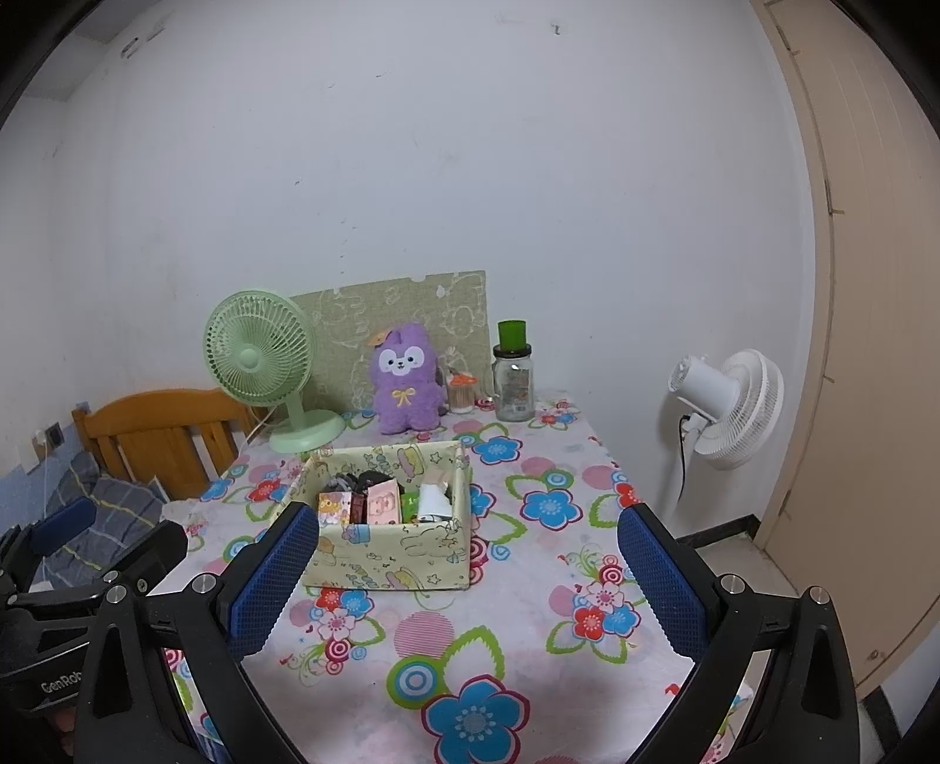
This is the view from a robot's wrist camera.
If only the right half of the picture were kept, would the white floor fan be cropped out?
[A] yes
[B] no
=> B
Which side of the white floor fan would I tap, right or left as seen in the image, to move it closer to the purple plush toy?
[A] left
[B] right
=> B
